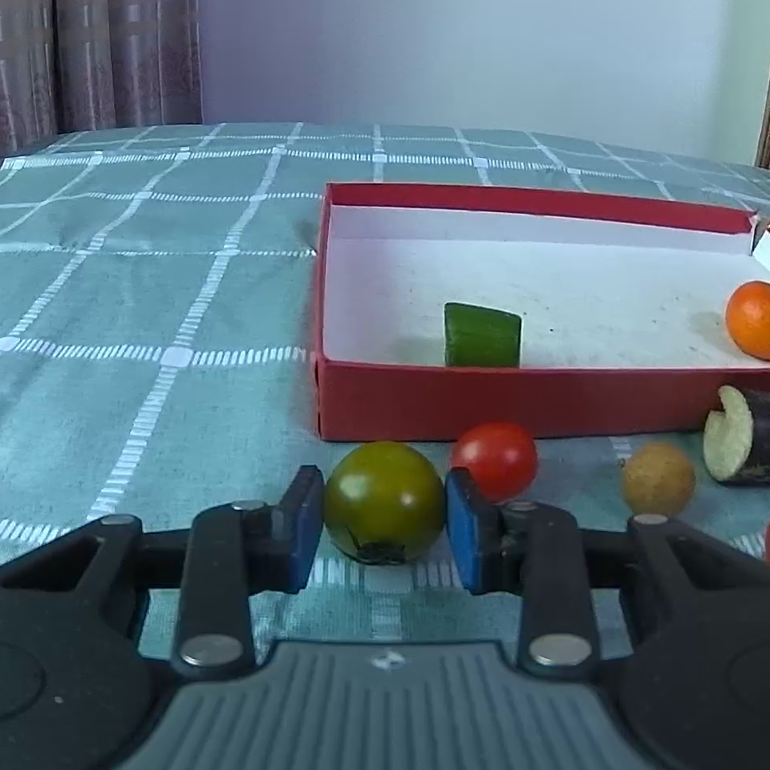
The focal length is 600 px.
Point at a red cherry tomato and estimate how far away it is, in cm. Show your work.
Pixel: (495, 460)
Edge pixels: (469, 430), (531, 485)
Apparent size = √((531 − 469)² + (485 − 430)²) = 83 px
Physical size ≈ 2.7 cm
Distance = focal length × physical size ÷ apparent size = 600 × 2.7 ÷ 83 = 19.5 cm
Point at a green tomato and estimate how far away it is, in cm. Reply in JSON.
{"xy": [384, 502], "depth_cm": 14.2}
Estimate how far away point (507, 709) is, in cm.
5.1
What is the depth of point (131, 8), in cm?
100.8
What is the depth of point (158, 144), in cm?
58.1
